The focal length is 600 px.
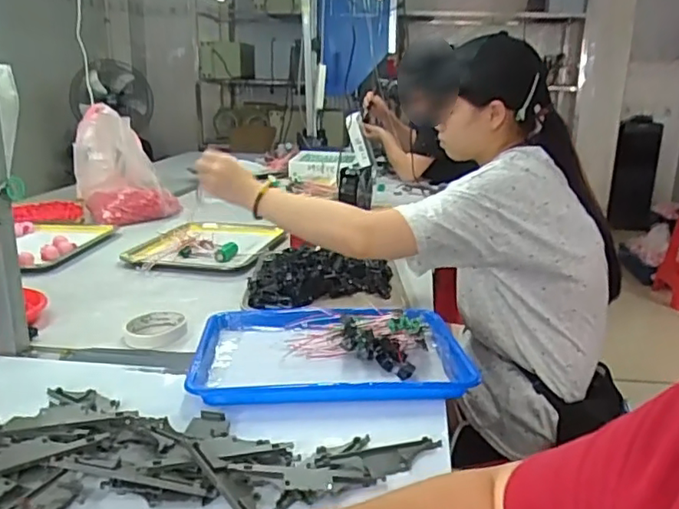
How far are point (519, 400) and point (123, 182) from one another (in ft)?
3.81

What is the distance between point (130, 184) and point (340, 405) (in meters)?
1.15

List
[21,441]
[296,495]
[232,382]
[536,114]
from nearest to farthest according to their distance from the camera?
[296,495], [21,441], [232,382], [536,114]

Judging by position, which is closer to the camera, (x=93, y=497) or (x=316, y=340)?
(x=93, y=497)

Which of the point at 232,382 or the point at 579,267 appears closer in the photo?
the point at 232,382

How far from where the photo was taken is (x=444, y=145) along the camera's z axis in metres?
1.16

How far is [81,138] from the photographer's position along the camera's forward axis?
167.5cm

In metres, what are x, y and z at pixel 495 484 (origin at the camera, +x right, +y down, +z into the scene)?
(0.102, 0.150, 0.388)

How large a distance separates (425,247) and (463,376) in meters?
0.30

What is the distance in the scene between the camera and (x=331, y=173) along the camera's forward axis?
89.07 inches

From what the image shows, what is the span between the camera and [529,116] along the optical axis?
3.675 ft

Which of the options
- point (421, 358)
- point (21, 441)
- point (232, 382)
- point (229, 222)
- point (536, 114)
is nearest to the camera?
point (21, 441)

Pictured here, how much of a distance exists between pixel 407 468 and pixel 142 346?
422 mm

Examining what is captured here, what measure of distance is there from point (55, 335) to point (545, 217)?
0.79m

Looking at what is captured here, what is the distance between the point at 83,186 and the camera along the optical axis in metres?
1.67

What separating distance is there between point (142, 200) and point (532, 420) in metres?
1.10

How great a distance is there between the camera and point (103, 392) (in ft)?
2.31

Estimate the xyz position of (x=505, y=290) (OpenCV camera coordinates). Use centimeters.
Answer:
(29.3, 6.4, 104.4)

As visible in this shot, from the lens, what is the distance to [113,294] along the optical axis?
3.444 feet

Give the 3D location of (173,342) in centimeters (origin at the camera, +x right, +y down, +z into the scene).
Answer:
(-22.9, 12.1, 82.5)

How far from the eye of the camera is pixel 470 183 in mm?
996

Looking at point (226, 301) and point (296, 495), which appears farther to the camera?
point (226, 301)

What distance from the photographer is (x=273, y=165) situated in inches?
97.56
